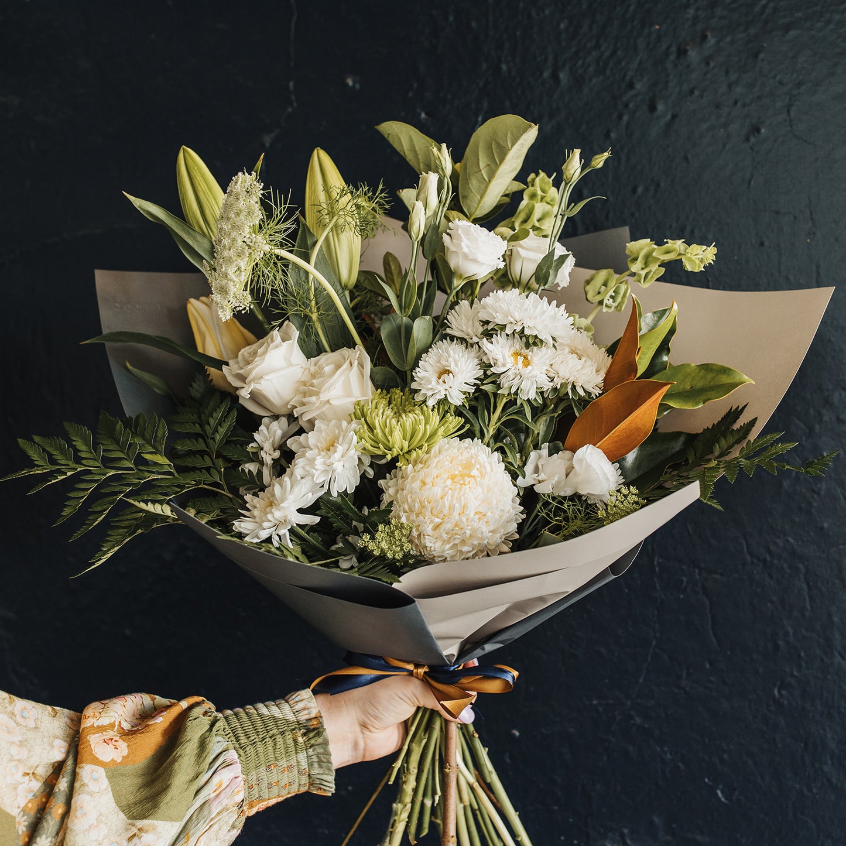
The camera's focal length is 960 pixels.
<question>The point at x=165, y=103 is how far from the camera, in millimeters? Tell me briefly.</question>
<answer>830 mm, roughly.</answer>
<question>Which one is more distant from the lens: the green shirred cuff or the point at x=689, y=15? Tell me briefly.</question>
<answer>The more distant is the point at x=689, y=15.</answer>
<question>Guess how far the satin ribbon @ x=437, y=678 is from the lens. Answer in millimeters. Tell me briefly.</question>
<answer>Maybe 684 mm.</answer>
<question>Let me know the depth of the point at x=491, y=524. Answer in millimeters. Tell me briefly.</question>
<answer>580 mm or so.</answer>
